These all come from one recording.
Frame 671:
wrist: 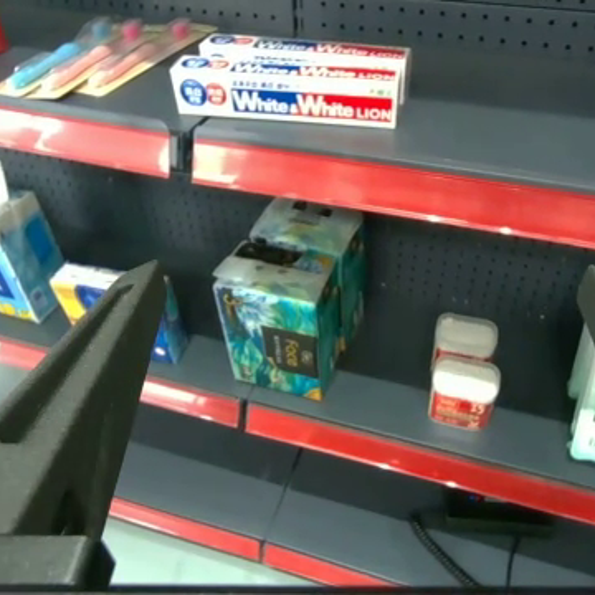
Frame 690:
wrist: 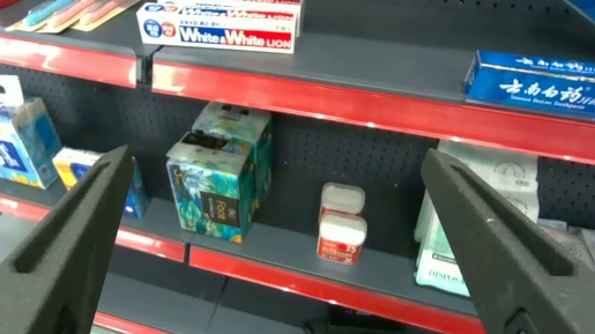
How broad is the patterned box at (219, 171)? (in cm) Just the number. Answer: 14.4
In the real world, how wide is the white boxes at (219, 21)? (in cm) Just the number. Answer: 4.7
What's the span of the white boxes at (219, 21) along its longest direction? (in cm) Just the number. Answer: 20.3
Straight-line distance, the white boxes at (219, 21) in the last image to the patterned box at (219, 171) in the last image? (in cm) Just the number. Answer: 23.6
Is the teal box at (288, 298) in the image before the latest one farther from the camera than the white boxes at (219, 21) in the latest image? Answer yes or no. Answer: Yes
